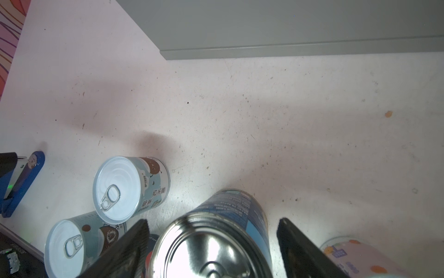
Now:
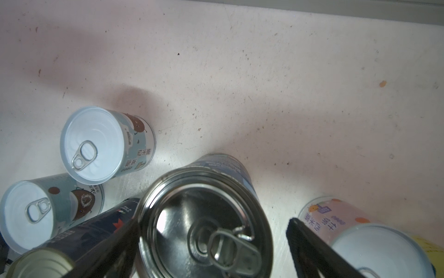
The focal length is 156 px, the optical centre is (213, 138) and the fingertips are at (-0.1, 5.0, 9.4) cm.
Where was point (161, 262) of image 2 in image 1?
out of view
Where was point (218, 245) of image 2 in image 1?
out of view
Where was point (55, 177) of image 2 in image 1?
[88, 215]
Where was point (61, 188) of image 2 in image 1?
[92, 226]
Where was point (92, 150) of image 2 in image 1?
[116, 193]
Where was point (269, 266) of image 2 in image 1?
out of view
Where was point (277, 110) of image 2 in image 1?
[280, 146]
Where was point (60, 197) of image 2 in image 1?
[90, 234]
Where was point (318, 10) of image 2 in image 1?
[309, 53]
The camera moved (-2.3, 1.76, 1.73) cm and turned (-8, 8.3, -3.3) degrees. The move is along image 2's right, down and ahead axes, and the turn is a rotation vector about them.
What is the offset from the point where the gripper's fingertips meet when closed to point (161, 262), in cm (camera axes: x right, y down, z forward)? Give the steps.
In image 1: out of view, so can't triangulate
Estimated depth ≈ 9.2 cm
Right of the camera ≈ -3.0 cm
Down from the camera ≈ 6.9 cm
From the fingertips = (right, down, depth) − fingertips = (-3.0, 6.9, 9.2) − (-0.1, 5.0, 9.4) = (-2.9, 1.9, -0.2) cm
Would the fingertips close on that exact spot? maybe
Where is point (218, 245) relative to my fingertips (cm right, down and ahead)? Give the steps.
In image 1: out of view, so can't triangulate
Estimated depth ≈ 8.6 cm
Right of the camera ≈ 0.3 cm
Down from the camera ≈ 5.6 cm
From the fingertips = (right, down, depth) − fingertips = (0.3, 5.6, 8.6) − (-0.1, 5.0, 9.4) = (0.4, 0.6, -0.8) cm
Would the fingertips close on that exact spot? yes
